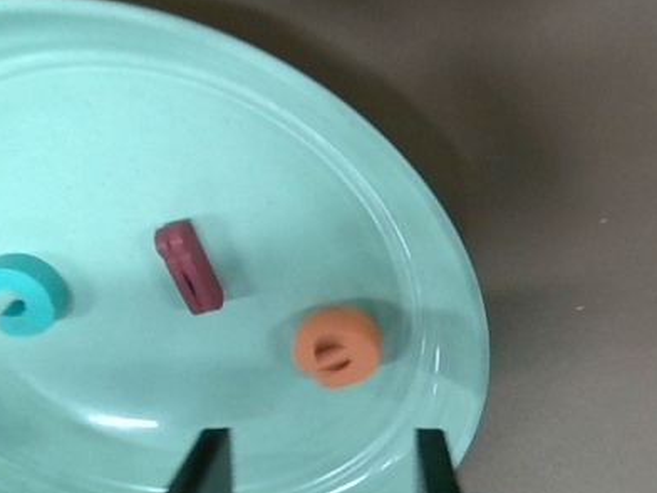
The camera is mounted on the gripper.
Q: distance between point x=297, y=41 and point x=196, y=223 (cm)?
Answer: approx. 5.5 centimeters
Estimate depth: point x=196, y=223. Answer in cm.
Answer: approx. 17.4 centimeters
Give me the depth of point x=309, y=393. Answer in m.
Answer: approx. 0.201 meters
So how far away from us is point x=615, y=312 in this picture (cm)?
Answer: approx. 18.8 centimeters
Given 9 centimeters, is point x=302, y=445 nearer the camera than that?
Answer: no
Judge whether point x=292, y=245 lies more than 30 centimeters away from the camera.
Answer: no
